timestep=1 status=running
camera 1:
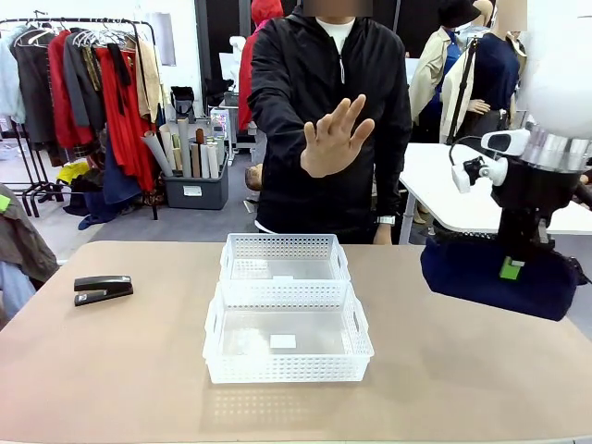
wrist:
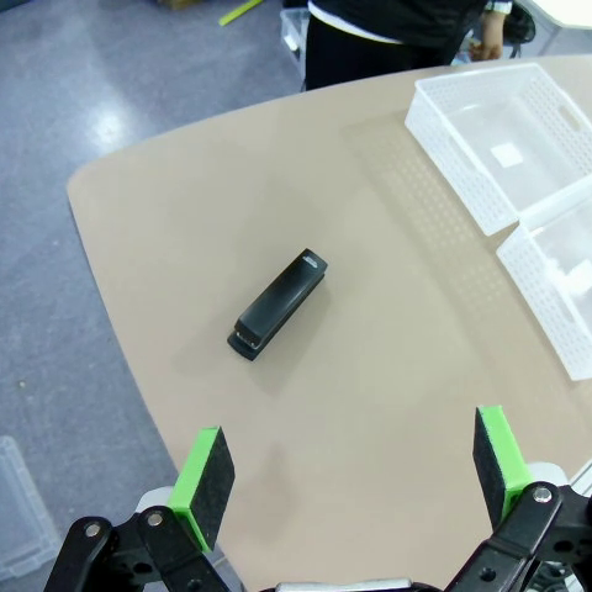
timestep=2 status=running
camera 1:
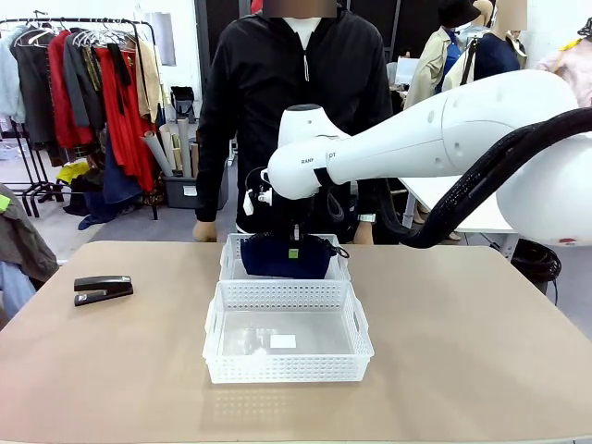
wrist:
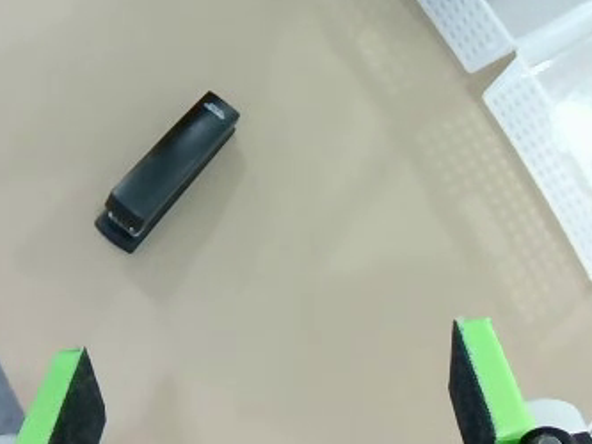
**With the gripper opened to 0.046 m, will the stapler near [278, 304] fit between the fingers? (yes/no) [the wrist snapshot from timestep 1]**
Yes

